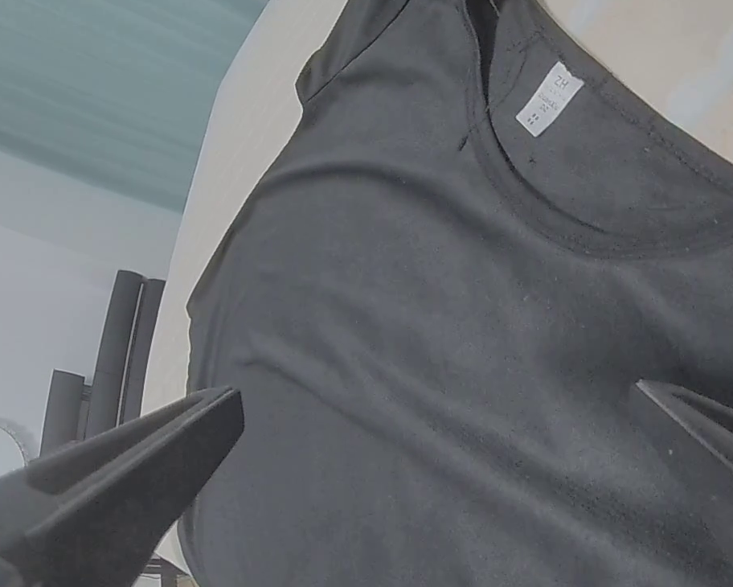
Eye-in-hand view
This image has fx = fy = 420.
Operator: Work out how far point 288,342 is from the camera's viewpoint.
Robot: 32.2 cm
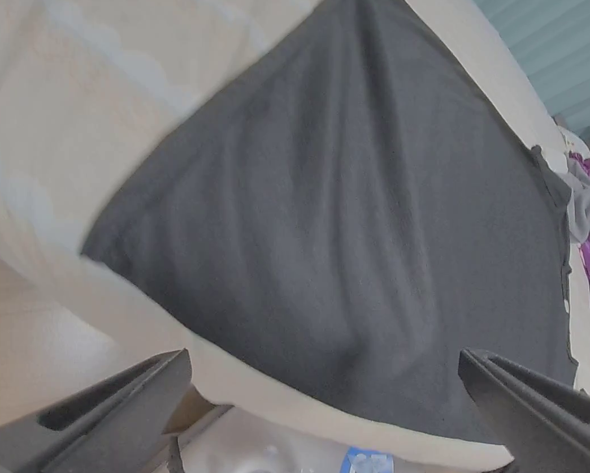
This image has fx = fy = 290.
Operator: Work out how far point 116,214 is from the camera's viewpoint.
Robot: 10.2 cm
